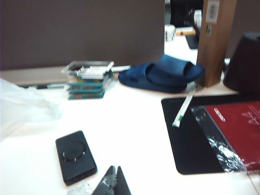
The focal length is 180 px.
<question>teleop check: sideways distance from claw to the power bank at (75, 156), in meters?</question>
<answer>left: 0.12</answer>
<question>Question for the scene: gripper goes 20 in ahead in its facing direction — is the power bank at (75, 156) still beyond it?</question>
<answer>no</answer>
